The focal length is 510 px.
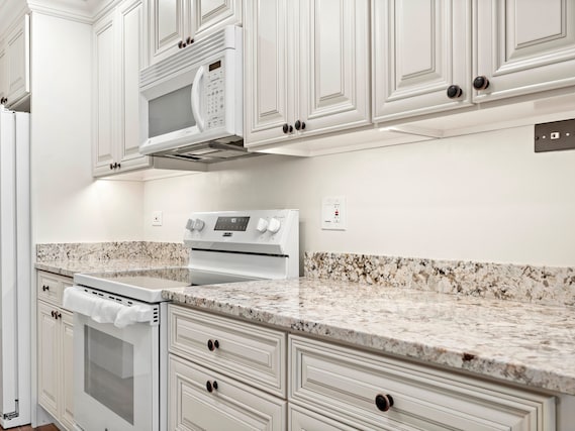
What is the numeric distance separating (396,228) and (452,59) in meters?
0.67

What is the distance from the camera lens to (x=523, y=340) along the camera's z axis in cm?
94

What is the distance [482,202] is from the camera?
152 centimetres

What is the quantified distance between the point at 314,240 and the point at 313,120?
60cm

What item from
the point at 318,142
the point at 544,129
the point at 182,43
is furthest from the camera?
the point at 182,43

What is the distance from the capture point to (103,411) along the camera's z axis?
1989mm

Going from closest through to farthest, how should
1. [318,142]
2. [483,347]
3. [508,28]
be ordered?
[483,347] → [508,28] → [318,142]

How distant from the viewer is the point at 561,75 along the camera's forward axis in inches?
41.3

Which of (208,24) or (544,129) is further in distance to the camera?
(208,24)

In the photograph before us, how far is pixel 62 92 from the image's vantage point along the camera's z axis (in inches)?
115

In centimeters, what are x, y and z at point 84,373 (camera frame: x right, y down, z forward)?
(-86, 68, 215)

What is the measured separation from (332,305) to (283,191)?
0.95m

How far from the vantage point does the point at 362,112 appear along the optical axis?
1453 mm

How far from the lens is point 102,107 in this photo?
2885 mm

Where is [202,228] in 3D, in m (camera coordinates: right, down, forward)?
(-0.40, 0.06, 2.37)

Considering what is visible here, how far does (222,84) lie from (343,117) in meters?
0.59

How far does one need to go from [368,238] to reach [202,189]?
1160mm

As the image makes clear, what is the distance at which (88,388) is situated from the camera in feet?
6.96

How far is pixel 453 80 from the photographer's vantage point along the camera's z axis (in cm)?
123

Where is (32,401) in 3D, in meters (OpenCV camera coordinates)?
(-1.40, 1.02, 2.77)

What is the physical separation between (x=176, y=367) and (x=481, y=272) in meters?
0.98

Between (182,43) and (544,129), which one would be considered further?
(182,43)
